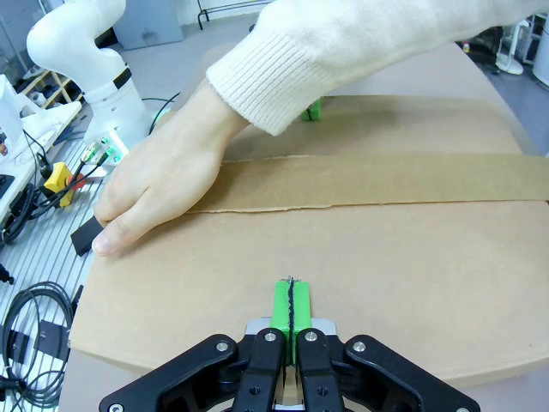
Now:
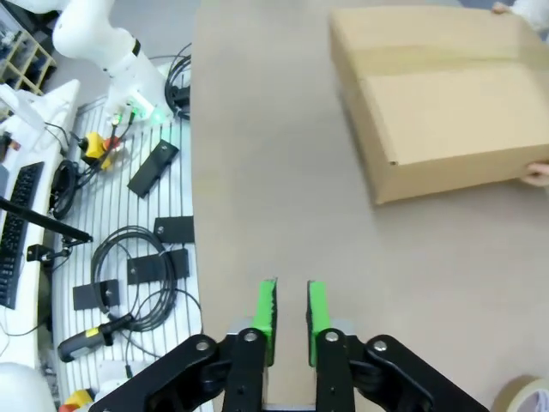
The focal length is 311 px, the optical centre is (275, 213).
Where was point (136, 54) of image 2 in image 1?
[119, 85]
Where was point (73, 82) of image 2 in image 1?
[74, 104]
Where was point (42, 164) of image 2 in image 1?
[12, 178]
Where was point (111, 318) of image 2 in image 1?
[9, 375]
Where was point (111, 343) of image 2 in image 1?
[3, 399]
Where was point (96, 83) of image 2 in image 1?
hidden
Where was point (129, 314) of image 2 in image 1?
[23, 380]
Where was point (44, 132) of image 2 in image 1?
[27, 147]
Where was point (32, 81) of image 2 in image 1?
[70, 97]
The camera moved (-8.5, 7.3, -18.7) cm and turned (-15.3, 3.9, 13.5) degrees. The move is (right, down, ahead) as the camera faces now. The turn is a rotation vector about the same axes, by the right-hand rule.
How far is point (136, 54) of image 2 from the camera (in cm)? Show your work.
Same point in image 1: (119, 85)
Lens distortion: too large to triangulate
Depth ≈ 63.4 cm
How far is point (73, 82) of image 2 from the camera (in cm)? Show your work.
Same point in image 1: (74, 104)
Lens distortion: too large to triangulate
Depth ≈ 86.5 cm
